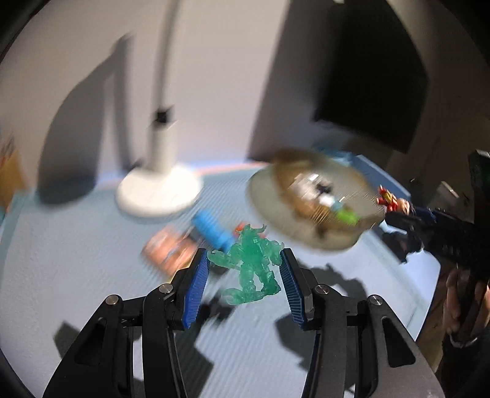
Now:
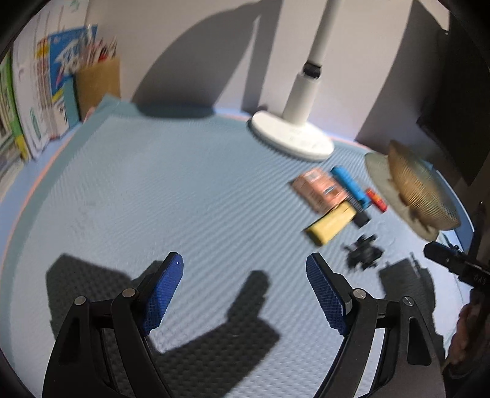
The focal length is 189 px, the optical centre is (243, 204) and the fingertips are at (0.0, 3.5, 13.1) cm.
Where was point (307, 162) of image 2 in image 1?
[167, 219]
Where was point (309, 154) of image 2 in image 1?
[167, 210]
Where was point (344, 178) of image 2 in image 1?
[203, 225]
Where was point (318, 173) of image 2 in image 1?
[166, 235]
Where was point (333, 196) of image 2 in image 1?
[173, 261]
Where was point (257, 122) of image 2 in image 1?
[121, 188]
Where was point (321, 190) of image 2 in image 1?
[161, 258]
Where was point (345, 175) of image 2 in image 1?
[206, 220]
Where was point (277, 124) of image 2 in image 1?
[141, 183]
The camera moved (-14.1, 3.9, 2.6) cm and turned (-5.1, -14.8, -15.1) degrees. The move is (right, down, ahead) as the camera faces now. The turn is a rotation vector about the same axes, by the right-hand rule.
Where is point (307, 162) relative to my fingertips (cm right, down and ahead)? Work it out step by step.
In image 1: (167, 219)
Lens distortion: too large to triangulate
Depth ≈ 27.1 cm
Right of the camera ≈ 9.9 cm
Down from the camera ≈ -6.4 cm
Offset = (right, down, depth) - fingertips = (9.9, -6.4, 27.1) - (0.0, 3.5, 13.1) = (9.9, -9.9, 14.0) cm
Between the fingers? no
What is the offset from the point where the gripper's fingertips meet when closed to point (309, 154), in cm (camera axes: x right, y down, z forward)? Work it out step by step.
In image 1: (167, 210)
Lens distortion: too large to triangulate
Depth ≈ 26.4 cm
Right of the camera ≈ 10.0 cm
Down from the camera ≈ -7.5 cm
Offset = (right, down, depth) - fingertips = (10.0, -7.5, 26.4) - (0.0, 3.5, 13.1) = (10.0, -11.0, 13.3) cm
Between the fingers? no
